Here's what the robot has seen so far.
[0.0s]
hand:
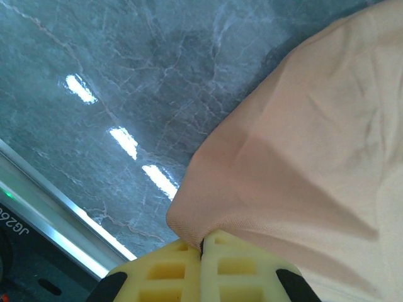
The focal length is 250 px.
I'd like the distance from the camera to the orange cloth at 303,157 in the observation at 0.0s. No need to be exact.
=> 13 cm
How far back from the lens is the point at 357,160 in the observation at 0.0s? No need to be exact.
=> 13 cm
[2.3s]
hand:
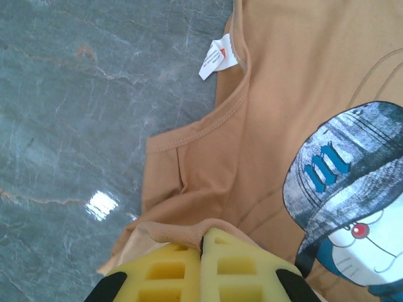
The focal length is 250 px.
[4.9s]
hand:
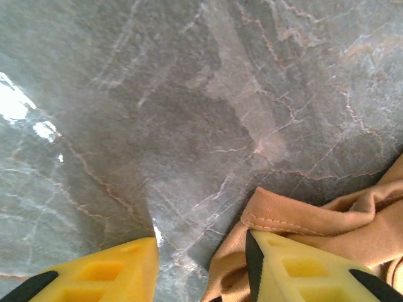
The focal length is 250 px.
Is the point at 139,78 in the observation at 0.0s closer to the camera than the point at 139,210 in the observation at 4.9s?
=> nope
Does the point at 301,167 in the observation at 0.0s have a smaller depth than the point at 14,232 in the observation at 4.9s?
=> nope
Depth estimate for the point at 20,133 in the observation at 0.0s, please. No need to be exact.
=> 12 cm
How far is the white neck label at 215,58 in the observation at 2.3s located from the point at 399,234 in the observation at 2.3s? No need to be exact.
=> 22 cm
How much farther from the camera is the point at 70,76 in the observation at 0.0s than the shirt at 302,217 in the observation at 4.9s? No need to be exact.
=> 3 cm
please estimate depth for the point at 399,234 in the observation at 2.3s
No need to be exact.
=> 21 cm
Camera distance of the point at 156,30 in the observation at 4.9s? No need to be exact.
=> 6 cm
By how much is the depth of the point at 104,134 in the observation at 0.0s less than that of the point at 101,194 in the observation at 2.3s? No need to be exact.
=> 10 cm
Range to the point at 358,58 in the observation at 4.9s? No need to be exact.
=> 8 cm
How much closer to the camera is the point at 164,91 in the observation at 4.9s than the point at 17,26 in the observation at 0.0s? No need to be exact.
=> 4 cm
